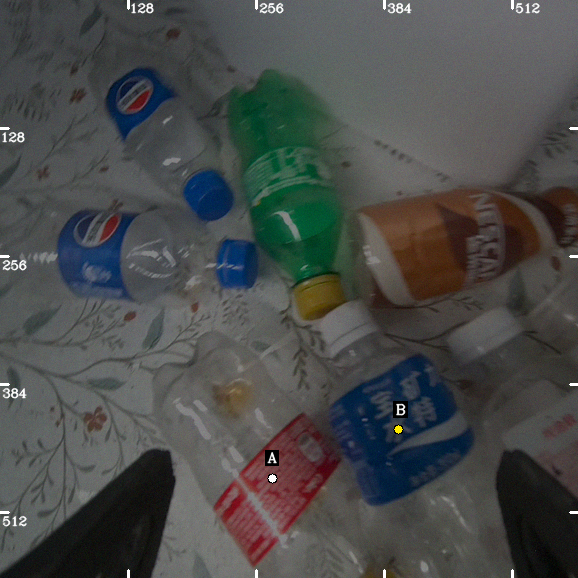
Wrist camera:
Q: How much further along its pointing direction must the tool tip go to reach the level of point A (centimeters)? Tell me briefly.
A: That'd be 4.0 centimetres.
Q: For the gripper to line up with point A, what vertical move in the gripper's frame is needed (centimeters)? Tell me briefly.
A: Estimate: 6.3 centimetres down.
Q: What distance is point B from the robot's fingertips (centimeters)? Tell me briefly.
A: roughly 6.8 centimetres
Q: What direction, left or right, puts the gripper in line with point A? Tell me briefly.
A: Should be left.
